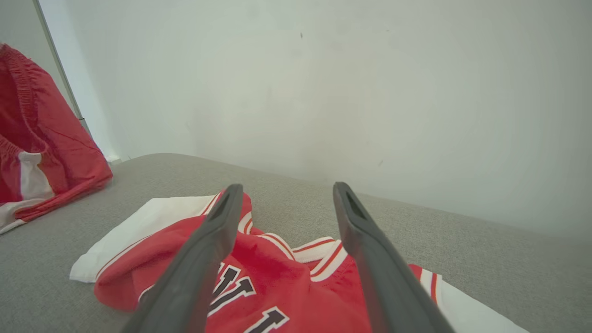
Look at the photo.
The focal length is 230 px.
For this image, is the camera closer to the spot at (263, 65) or not, when compared with the spot at (123, 156)?

yes

For this image, is the camera closer to the spot at (249, 281) or not, when compared with the pale wall at (323, 92)?

yes

For this image, is the camera closer to the spot at (403, 109) or not, when compared with the spot at (130, 72)?

yes

For this image, is the camera closer to the spot at (376, 276) or not, when compared with the spot at (465, 125)?

yes

